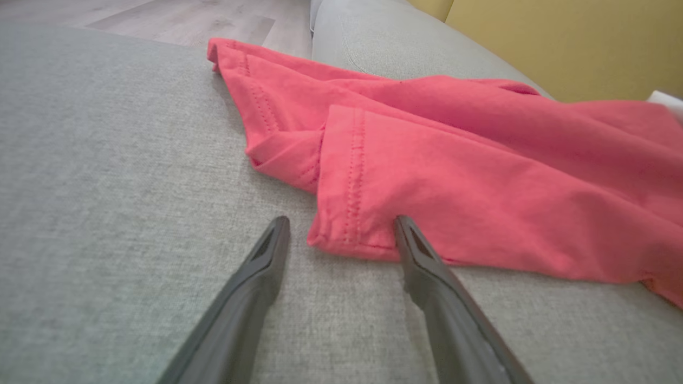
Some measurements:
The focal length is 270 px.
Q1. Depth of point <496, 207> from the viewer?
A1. 12.1 centimeters

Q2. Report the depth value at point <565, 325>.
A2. 10.5 centimeters

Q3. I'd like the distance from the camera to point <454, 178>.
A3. 11.9 centimeters

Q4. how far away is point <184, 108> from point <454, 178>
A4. 14.6 centimeters

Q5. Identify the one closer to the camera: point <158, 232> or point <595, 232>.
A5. point <158, 232>

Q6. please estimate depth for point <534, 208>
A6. 12.2 centimeters

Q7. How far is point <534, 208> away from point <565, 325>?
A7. 5.1 centimeters

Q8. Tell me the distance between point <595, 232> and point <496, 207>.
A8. 5.0 centimeters

